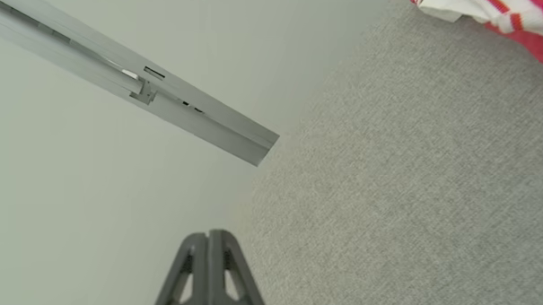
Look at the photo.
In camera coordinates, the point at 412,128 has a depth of 28.7 cm.
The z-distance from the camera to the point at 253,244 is 38.3 cm.
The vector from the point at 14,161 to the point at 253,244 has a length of 59.2 cm.
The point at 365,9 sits 72.1 cm from the camera.
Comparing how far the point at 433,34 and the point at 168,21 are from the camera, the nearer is the point at 433,34.
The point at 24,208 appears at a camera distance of 80.2 cm.
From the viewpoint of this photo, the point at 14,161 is 75.5 cm away.
